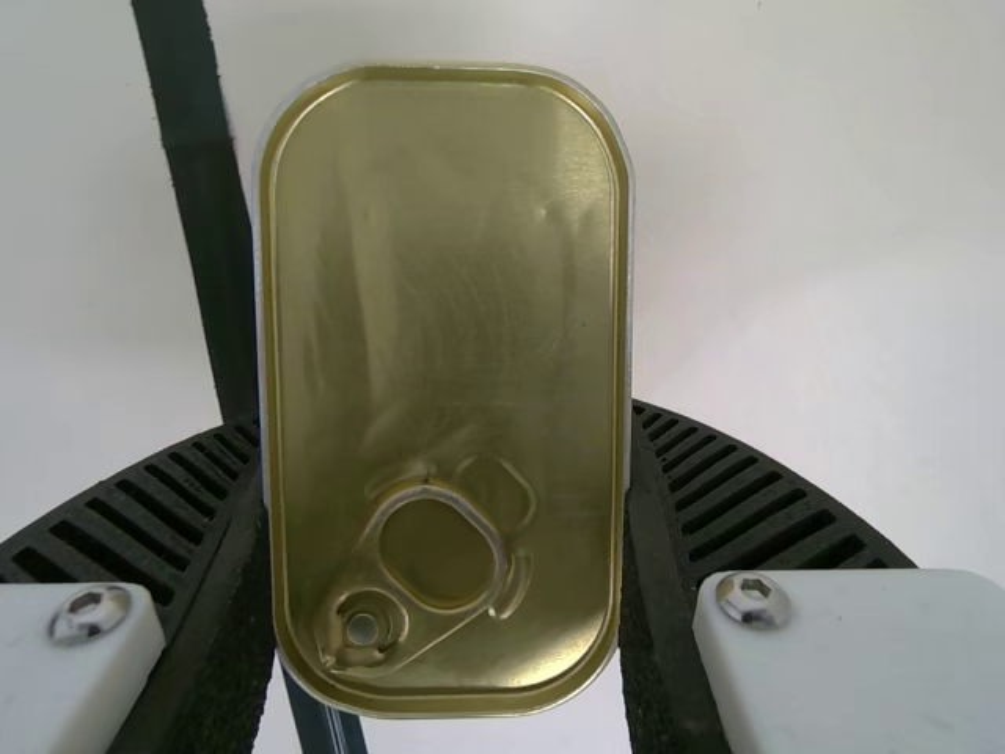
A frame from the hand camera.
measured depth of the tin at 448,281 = 8.8 centimetres
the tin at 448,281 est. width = 5.3 centimetres
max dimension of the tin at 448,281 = 9.4 centimetres
